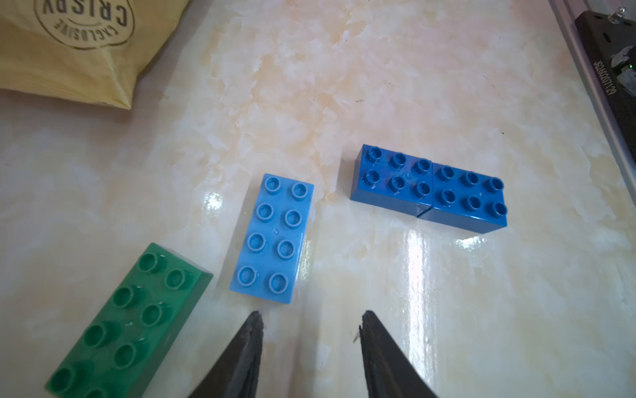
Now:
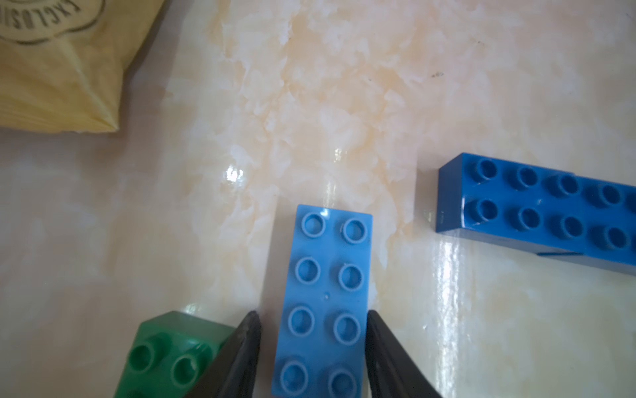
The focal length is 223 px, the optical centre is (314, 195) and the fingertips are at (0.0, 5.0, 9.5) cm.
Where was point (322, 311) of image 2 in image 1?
[271, 240]
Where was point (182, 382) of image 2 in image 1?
[171, 286]
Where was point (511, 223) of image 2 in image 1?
[389, 187]
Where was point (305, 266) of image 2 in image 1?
[264, 209]
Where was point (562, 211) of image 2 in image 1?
[420, 181]
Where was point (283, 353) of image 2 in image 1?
[241, 261]
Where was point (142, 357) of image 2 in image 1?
[148, 262]
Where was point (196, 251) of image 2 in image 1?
[174, 204]
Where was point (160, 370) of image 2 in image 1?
[158, 275]
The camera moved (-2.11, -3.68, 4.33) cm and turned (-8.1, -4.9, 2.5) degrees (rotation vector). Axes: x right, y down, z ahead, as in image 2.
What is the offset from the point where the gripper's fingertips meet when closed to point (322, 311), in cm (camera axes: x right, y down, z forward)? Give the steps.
Same point in image 1: (271, 240)
Lens distortion: small
Without the rotation = (271, 240) rotated by (8.1, 4.9, -2.5) degrees = (292, 209)
Parallax in y = 209 - 311 = -102 px
Pixels from centre = 209 - 195 = 14 px
Depth = (focal length * move down - pixels from centre * move ahead) / parallax = (223 * (-3.68) - 14 * 4.33) / (-102) = (-820.64 - 60.62) / (-102) = -881.26 / (-102) = 8.6 cm
Right of the camera: about 0.3 cm
Down from the camera: about 4.3 cm
From the fingertips = (right, down, depth) - fingertips = (0.3, 4.3, 8.6) - (0.0, 5.0, 9.5) = (0.3, -0.7, -0.9) cm
Between the fingers? maybe
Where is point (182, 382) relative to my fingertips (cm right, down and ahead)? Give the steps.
Same point in image 1: (171, 286)
Lens distortion: small
Without the rotation = (171, 286) rotated by (8.1, 4.9, -2.5) degrees = (205, 253)
Parallax in y = 253 - 382 = -129 px
Pixels from centre = 253 - 195 = 58 px
Depth = (focal length * move down - pixels from centre * move ahead) / parallax = (223 * (-3.68) - 58 * 4.33) / (-129) = (-820.64 - 251.14) / (-129) = -1071.78 / (-129) = 8.3 cm
Right of the camera: about -4.9 cm
Down from the camera: about 6.5 cm
From the fingertips = (right, down, depth) - fingertips = (-4.9, 6.5, 8.3) - (0.0, 5.0, 9.5) = (-4.9, 1.5, -1.2) cm
Between the fingers? maybe
